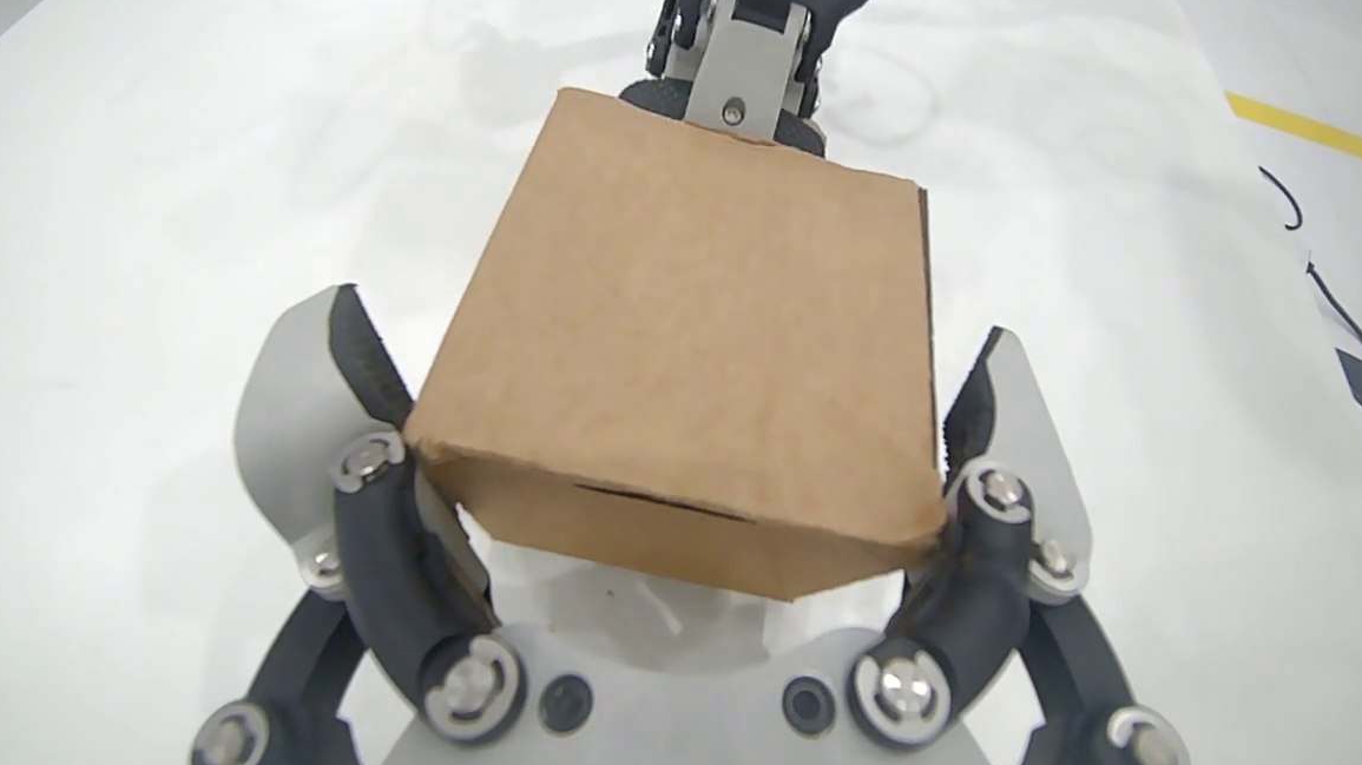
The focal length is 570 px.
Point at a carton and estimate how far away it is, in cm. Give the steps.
Location: (704, 335)
Edges: (465, 294), (936, 425)
Size in the image = √((936 - 465)² + (425 - 294)²) = 489 px
True size ≈ 7.7 cm
Depth = focal length · true size / size in the image = 570 · 7.7 / 489 = 9.0 cm
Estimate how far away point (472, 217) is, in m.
0.195
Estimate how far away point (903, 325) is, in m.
0.098
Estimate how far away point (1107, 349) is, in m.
0.213
